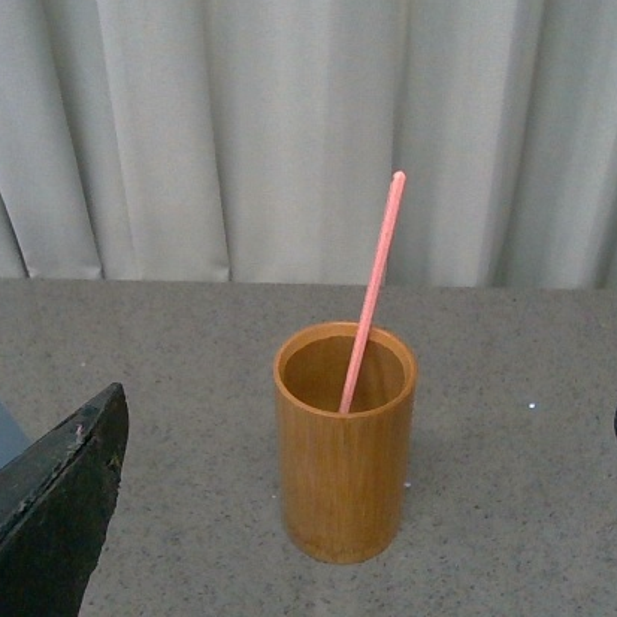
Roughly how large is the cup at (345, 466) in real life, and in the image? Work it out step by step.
Physical span ≈ 14.8 cm
Edge pixels: (345, 323), (345, 562)
Apparent span = 562 − 323 = 239 px
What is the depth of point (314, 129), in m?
0.560
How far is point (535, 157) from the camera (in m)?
0.626
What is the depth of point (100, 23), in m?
0.498
